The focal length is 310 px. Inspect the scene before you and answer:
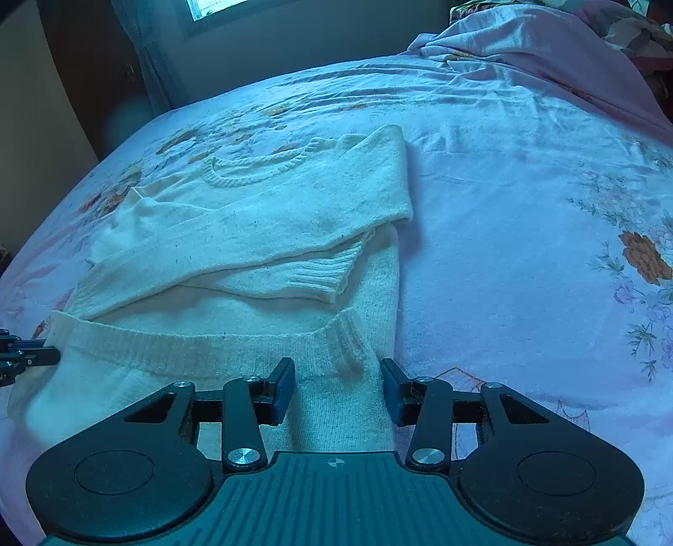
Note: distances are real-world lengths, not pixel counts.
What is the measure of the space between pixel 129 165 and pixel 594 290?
0.95 m

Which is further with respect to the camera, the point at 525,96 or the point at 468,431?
the point at 525,96

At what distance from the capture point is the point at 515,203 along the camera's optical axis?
9.26 inches

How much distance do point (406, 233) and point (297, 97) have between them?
1.894ft

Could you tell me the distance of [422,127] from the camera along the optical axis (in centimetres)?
35.5

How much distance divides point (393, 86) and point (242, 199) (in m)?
0.41

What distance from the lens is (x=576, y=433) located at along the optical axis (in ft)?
0.17

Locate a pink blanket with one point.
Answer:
(547, 46)

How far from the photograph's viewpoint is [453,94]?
453 millimetres

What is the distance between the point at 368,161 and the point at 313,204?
80 mm

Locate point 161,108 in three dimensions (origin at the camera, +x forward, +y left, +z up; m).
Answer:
(1.579, 1.153, 1.194)

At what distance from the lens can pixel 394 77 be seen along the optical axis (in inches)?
23.56

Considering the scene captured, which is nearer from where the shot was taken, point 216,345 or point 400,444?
point 400,444

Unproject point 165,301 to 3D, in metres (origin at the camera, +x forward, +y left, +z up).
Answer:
(0.241, 0.147, -0.010)

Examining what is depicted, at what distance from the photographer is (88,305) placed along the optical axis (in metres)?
0.26

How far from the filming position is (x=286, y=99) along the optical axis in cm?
62.9

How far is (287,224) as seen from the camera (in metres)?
0.26
